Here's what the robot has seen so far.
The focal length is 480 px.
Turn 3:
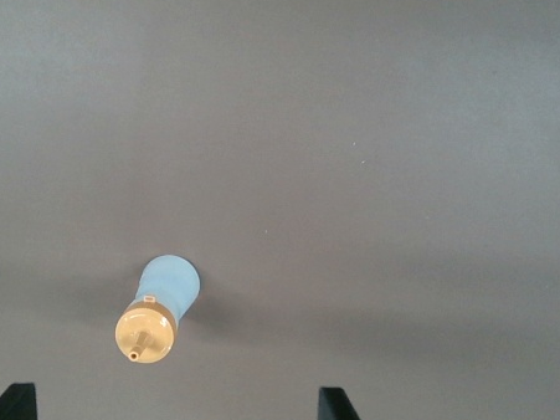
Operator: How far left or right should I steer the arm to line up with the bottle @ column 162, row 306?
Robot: 3.3 cm left
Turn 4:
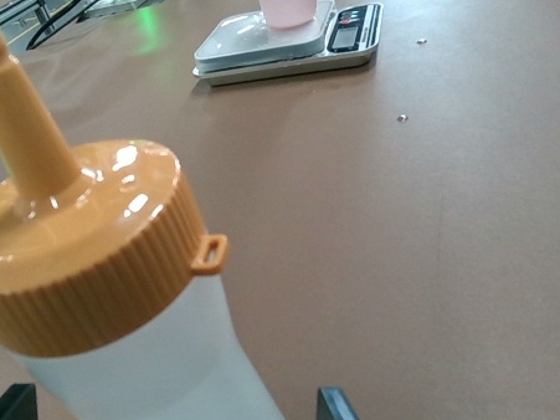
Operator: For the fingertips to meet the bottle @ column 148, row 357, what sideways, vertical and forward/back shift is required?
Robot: 0.3 cm left, 4.1 cm up, 6.4 cm back
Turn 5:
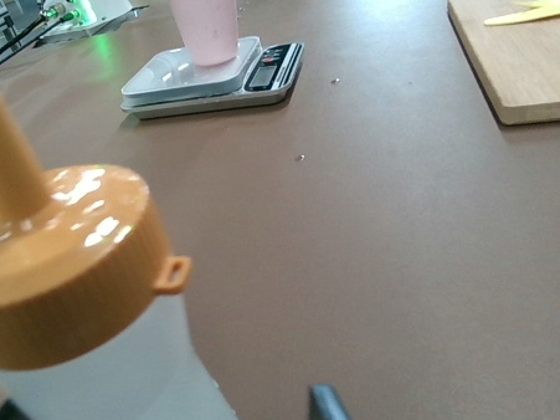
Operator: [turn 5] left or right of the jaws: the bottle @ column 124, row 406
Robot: left
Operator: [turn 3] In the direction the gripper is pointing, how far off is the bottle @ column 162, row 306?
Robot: 27.2 cm
